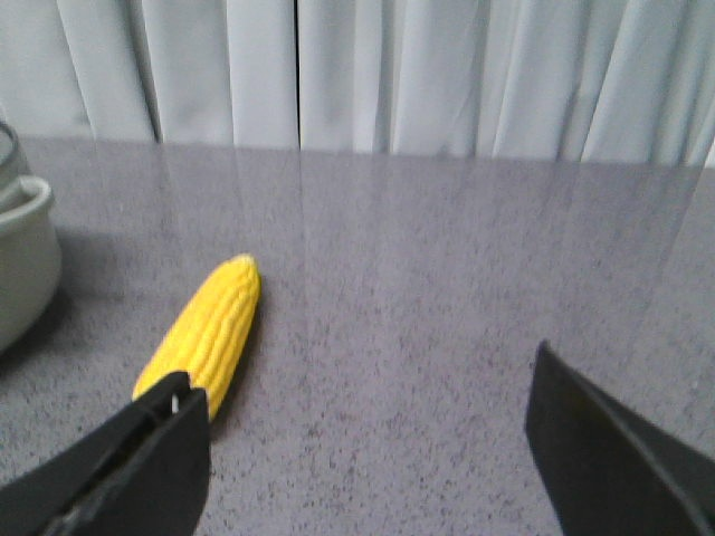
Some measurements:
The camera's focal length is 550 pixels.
**Question:** how far is the hand from the corn at the finger tips
Report lengths in mm.
**Answer:** 260 mm.

